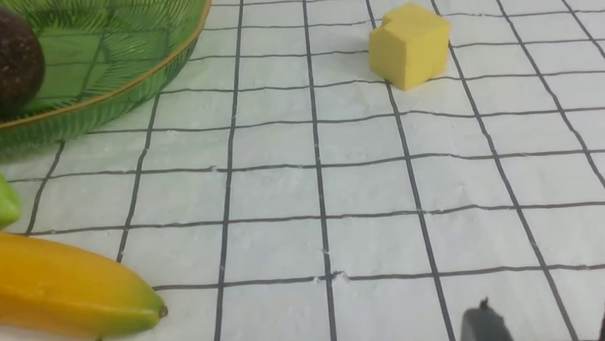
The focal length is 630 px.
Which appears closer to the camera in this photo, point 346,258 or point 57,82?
point 346,258

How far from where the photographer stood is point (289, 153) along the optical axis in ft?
1.150

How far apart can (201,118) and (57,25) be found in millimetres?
180

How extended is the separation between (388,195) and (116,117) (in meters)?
0.171

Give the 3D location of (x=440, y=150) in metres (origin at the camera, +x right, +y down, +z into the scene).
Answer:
(0.075, -0.011, 0.344)

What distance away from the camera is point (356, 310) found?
266 mm

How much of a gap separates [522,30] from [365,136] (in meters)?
0.159

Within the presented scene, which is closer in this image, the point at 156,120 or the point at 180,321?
the point at 180,321

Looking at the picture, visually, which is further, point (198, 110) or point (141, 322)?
point (198, 110)

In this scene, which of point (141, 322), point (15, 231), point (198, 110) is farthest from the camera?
point (198, 110)

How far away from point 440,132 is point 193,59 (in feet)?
0.590

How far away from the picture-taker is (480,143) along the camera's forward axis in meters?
0.346

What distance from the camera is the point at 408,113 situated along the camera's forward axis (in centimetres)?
37.2

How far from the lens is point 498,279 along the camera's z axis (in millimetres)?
273

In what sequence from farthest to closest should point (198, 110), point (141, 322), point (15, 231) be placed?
point (198, 110) > point (15, 231) > point (141, 322)

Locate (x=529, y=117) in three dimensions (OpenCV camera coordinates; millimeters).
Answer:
(129, -30, 361)

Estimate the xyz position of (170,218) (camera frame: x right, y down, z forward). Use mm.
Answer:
(-67, 24, 317)

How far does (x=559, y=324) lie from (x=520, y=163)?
0.101 metres

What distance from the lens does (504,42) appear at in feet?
1.395

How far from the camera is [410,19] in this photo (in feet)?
1.261

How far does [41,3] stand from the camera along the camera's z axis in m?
0.500

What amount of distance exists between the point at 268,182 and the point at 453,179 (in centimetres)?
9.7

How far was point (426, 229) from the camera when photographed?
29.9 centimetres
